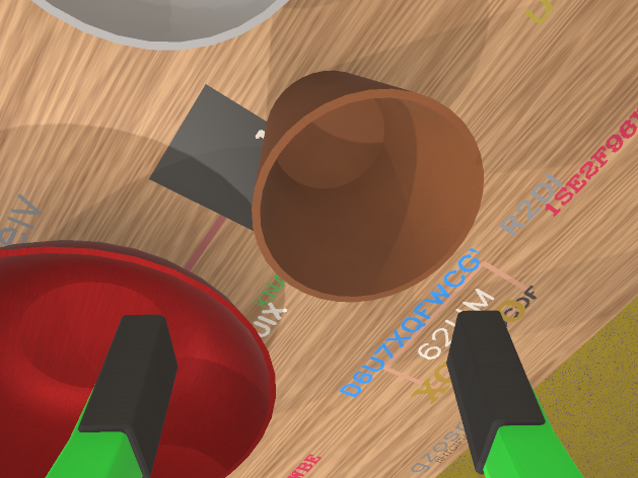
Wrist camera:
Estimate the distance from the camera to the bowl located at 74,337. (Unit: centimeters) I'd estimate 29.0 cm.
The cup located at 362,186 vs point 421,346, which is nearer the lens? The cup located at 362,186, it seems.
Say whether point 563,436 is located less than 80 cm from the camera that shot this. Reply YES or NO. NO
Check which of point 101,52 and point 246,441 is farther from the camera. Point 246,441 sits farther back.
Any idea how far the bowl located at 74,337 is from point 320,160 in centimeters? Around 17.1 cm.
